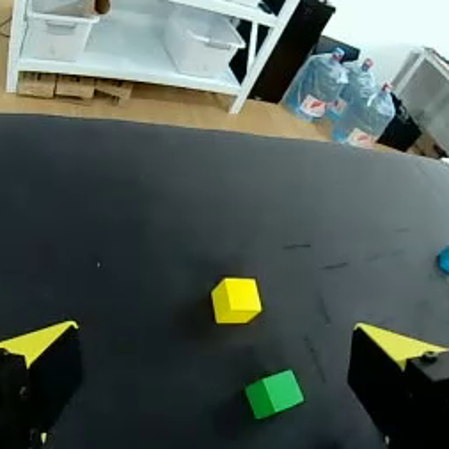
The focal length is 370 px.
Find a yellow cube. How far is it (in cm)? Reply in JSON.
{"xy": [235, 295], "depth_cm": 30.0}
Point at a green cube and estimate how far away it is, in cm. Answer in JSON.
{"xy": [277, 393], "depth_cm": 25.4}
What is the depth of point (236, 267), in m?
0.36
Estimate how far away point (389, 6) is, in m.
2.17
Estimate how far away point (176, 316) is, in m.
0.30
